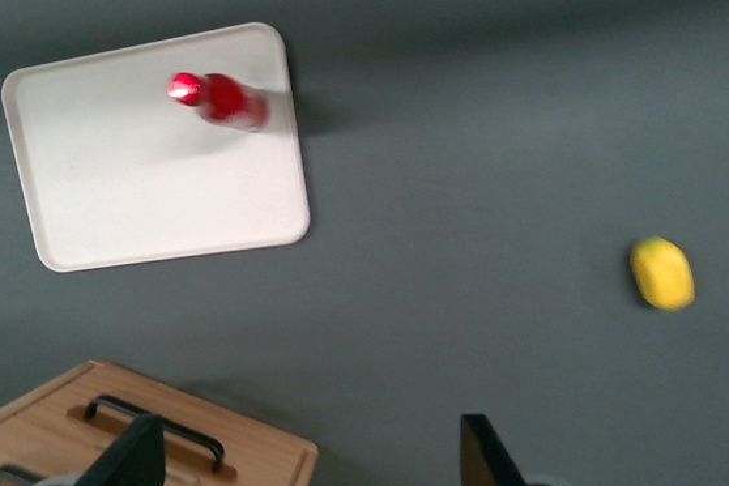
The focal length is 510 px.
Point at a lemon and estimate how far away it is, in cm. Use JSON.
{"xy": [661, 267], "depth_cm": 54.4}
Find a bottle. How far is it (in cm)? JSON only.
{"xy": [222, 101], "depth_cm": 47.6}
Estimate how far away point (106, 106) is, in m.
0.634
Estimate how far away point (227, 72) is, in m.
0.609
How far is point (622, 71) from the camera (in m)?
0.557
